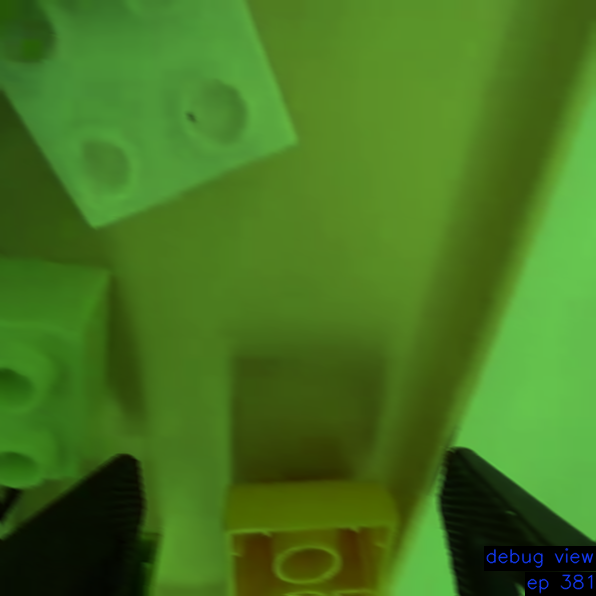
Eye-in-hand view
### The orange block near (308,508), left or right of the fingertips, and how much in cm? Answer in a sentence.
The lateral offset of the orange block near (308,508) from the gripper fingertips is 0.3 cm right.

